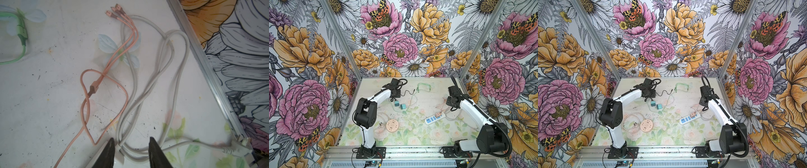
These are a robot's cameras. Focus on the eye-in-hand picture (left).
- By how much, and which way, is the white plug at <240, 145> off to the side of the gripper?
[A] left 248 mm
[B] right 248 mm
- [B] right 248 mm
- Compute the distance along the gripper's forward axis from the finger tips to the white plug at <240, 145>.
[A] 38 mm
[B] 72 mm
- [B] 72 mm
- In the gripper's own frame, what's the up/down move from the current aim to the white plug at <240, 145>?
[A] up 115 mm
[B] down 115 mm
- [B] down 115 mm
